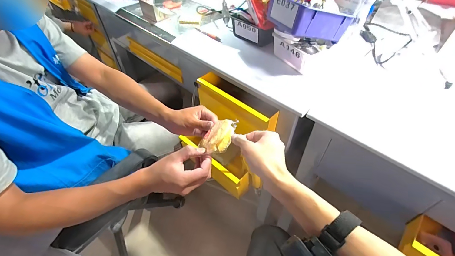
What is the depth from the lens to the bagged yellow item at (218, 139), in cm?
45.7
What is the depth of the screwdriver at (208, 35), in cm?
77.7
